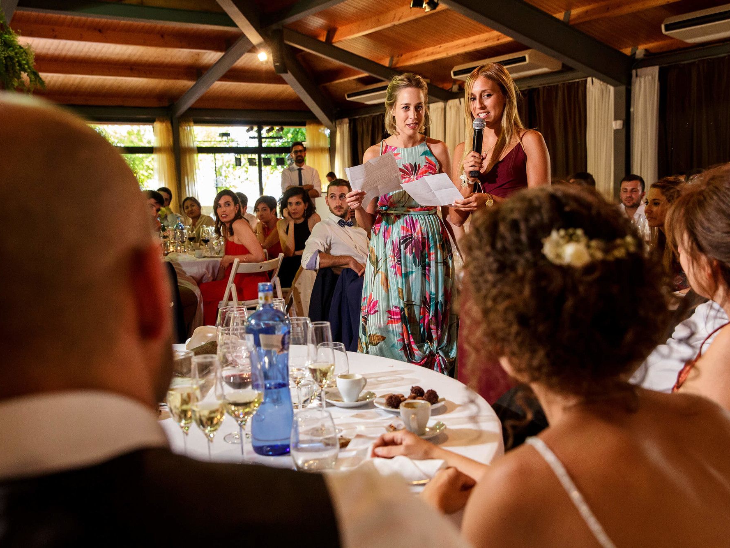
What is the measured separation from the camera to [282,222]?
6.05 meters

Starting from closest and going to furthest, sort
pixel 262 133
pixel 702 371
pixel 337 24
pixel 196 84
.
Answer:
pixel 702 371, pixel 337 24, pixel 196 84, pixel 262 133

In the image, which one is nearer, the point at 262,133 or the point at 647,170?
the point at 647,170

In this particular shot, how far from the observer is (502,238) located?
2.80ft

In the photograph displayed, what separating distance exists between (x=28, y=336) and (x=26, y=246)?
0.06 m

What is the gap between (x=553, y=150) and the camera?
9.05m

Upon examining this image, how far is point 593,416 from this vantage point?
0.82 metres

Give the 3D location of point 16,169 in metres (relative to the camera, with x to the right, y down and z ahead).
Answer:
(-0.24, -0.07, 0.44)

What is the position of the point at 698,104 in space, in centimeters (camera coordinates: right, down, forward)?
(402, -204, 742)

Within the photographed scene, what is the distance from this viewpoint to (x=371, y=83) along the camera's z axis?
1084cm

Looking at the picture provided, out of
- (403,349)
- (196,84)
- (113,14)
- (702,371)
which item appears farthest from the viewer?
(196,84)

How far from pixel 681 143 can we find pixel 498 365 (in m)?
7.71

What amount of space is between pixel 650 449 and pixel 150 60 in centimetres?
1034

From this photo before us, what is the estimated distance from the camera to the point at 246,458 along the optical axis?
4.02 ft

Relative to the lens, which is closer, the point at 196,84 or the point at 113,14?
the point at 113,14

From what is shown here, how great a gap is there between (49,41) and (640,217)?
7.90 m

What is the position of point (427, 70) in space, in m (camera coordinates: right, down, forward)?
(0.98, -3.19, 9.70)

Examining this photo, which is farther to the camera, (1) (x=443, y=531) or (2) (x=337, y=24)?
(2) (x=337, y=24)

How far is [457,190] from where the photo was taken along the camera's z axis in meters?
2.62

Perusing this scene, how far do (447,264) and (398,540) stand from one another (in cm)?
260

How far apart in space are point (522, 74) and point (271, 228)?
4190 mm

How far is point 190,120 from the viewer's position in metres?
11.8

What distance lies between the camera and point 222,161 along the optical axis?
1294 cm
